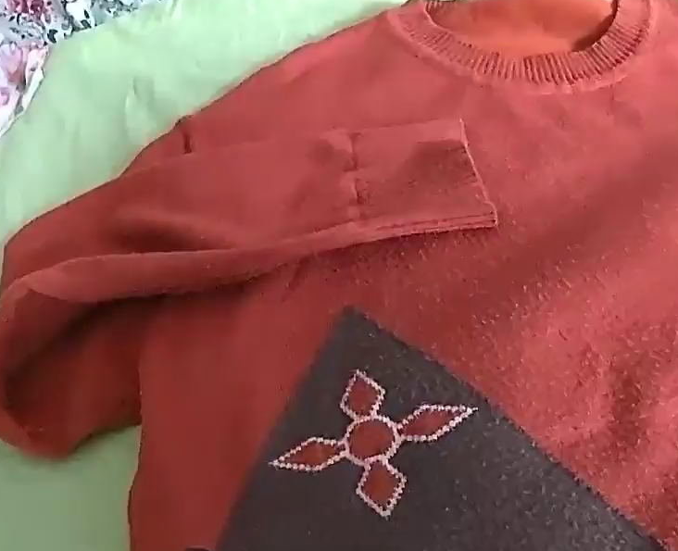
Between the spot at x=557, y=388 and the spot at x=23, y=482, the one that comes first in depth is the spot at x=557, y=388.
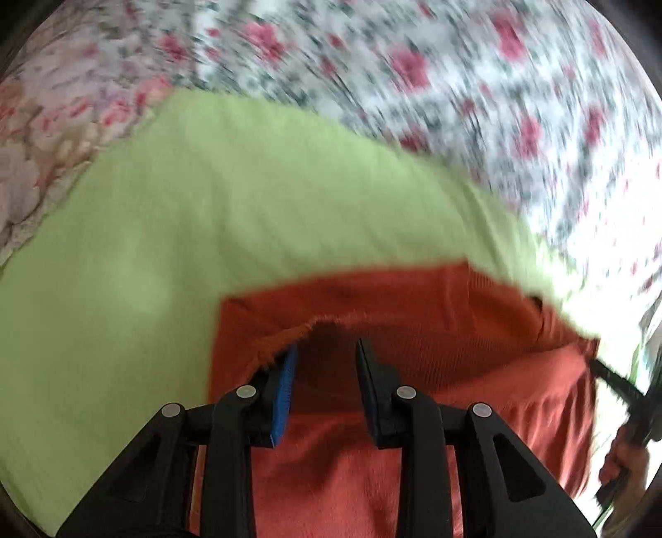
Between the spot at x=205, y=113 and the spot at x=272, y=417, the one that comes first in depth is the spot at x=272, y=417.
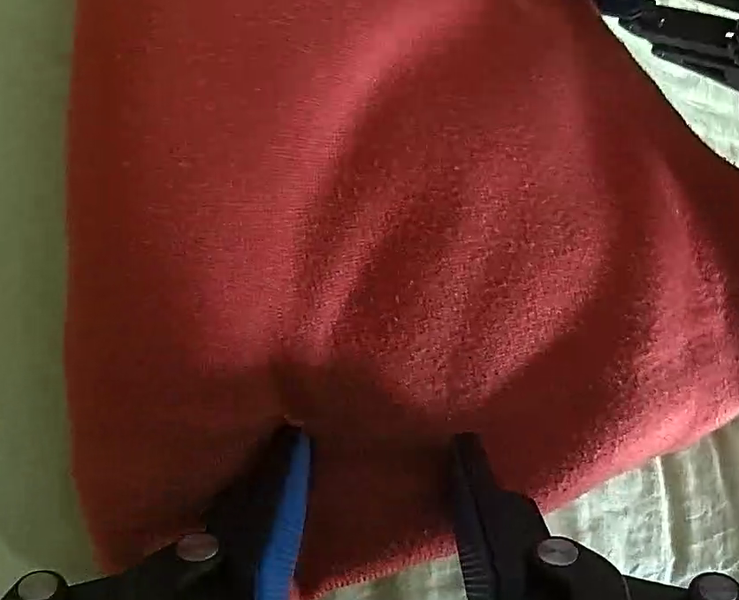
Between the spot at x=641, y=128 and the spot at x=215, y=453, the one that comes first in depth is the spot at x=215, y=453.
